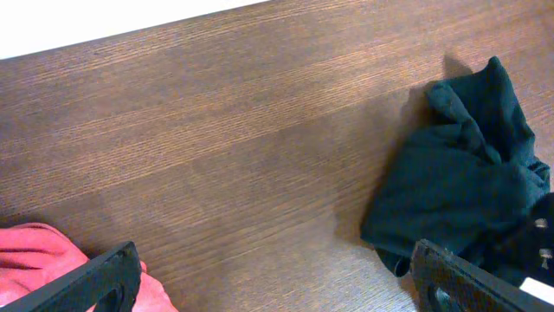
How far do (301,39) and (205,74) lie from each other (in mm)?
116

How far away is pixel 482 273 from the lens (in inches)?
2.71

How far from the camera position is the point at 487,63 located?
36.2 centimetres

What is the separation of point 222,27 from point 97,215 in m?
0.228

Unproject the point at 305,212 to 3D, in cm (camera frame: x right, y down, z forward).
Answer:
(2.9, 5.8, 29.2)

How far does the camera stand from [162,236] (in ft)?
0.868

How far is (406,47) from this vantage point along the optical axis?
34.4cm

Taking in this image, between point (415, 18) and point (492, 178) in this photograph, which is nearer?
point (492, 178)

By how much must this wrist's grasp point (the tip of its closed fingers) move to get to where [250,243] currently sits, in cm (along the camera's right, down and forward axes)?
(-2.6, 5.2, 18.2)

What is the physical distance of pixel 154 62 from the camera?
287 millimetres

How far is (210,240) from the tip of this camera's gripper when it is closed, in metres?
0.193

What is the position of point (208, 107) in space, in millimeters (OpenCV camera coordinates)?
(-72, -51, 291)

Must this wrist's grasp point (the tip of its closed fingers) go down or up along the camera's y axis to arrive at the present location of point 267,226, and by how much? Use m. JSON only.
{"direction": "down", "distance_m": 0.037}

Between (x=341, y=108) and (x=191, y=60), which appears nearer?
(x=191, y=60)

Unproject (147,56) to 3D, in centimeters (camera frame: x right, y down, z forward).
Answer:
(-13.4, -10.2, 28.7)

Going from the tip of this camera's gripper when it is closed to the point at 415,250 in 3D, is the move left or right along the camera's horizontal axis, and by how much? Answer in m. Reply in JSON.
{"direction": "right", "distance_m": 0.047}

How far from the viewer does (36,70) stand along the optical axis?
267 mm

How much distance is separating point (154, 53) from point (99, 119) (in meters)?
0.086

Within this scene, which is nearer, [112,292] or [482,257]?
[112,292]

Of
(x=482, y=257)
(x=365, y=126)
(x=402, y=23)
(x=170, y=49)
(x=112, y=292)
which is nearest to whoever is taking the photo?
(x=112, y=292)

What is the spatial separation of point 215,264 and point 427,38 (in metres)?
0.364

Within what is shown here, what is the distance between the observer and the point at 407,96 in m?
0.334

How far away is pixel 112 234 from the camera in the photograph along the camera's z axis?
25.7 cm

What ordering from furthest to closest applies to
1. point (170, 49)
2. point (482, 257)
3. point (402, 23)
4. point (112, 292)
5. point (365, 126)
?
point (402, 23)
point (365, 126)
point (170, 49)
point (482, 257)
point (112, 292)

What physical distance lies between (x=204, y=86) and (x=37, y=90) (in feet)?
0.509

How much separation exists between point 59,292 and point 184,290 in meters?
0.224

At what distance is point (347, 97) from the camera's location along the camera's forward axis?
1.049ft
